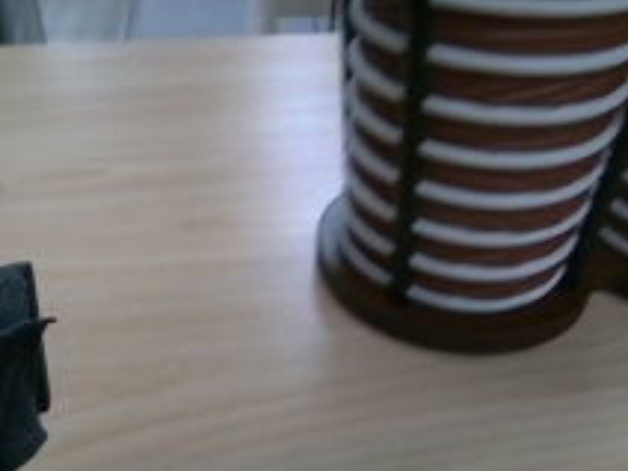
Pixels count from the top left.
real distance point (552, 389) to point (588, 214) = 6.1cm
spatial distance point (191, 140) to point (356, 137) = 15.5cm
estimated depth of point (191, 140) = 34.8cm
farther from camera (point (57, 460) vs point (552, 389)) = Point (552, 389)
